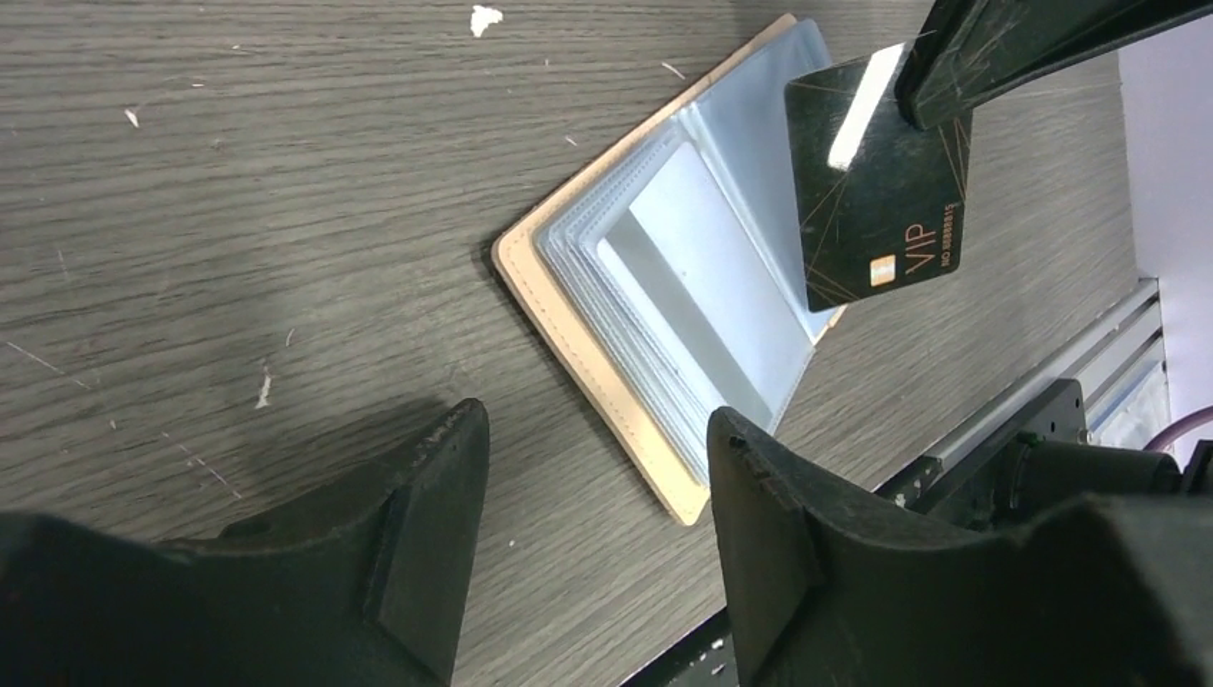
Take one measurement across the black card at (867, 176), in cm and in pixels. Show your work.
True size ≈ 5.3 cm
Endpoints: (796, 185), (968, 165)
Apparent size = sqrt((968 - 796)^2 + (185 - 165)^2) = 173 px
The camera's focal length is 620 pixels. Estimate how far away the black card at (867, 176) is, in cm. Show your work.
Depth = focal length * true size / apparent size = 620 * 5.3 / 173 = 19.0 cm
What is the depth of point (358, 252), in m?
0.140
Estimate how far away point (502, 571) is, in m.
0.161
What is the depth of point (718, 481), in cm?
13.2
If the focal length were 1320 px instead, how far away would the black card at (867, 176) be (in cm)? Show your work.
Depth = focal length * true size / apparent size = 1320 * 5.3 / 173 = 40.4 cm
